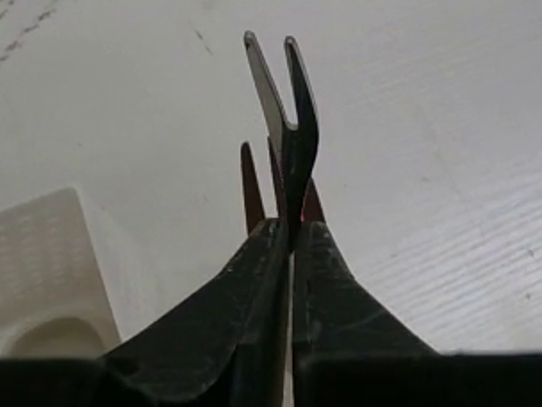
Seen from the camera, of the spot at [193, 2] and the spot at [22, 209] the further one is the spot at [193, 2].
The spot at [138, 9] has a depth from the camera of 0.36 m.
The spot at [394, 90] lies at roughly 0.34 m from the camera.
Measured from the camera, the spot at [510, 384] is 0.03 m away.
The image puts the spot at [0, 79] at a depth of 0.36 m.
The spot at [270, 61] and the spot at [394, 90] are 0.06 m apart.
